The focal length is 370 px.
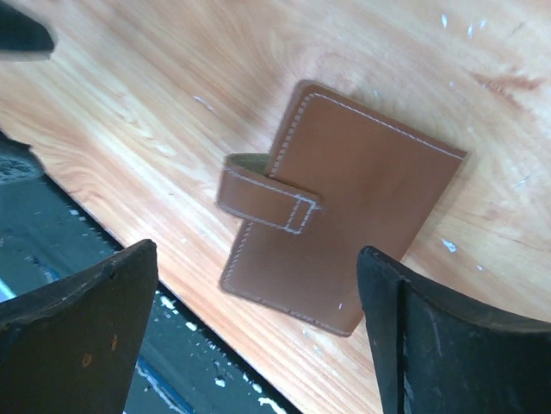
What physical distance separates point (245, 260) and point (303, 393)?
106mm

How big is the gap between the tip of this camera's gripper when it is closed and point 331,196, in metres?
0.040

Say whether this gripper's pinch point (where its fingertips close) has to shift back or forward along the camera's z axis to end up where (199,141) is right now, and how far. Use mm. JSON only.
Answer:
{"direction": "forward", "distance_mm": 61}

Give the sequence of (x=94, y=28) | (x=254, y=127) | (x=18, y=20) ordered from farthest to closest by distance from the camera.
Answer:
1. (x=94, y=28)
2. (x=254, y=127)
3. (x=18, y=20)

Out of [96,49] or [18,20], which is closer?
[18,20]

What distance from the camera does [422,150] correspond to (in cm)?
15.1

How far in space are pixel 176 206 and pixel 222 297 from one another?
2.48 inches

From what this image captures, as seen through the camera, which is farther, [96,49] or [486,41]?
[96,49]

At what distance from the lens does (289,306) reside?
180 mm

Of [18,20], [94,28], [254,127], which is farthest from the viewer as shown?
[94,28]

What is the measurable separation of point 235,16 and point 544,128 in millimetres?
147

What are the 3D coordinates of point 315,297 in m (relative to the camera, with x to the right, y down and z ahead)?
(0.019, 0.043, 0.178)

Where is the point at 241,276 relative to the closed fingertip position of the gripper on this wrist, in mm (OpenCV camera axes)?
(-8, 15, 24)

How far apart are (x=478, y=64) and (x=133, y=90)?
182 mm

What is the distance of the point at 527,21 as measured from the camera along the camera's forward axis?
0.139m

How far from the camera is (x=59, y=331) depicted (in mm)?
81

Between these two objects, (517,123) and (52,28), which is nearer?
(517,123)

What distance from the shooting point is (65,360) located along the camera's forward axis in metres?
0.083

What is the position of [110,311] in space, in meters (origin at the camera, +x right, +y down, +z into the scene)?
(-0.047, 0.030, 0.105)

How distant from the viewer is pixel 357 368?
0.204 m

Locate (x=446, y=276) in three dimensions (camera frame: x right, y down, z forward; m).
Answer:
(0.080, 0.032, 0.173)

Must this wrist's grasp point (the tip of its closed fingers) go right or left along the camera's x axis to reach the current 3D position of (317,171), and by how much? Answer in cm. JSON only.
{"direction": "right", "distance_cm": 2.5}

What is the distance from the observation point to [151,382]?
0.271 m

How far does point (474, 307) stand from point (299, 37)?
141mm

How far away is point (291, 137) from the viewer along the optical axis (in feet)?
0.490

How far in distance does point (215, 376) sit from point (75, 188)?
0.164 metres

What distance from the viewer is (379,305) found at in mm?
117
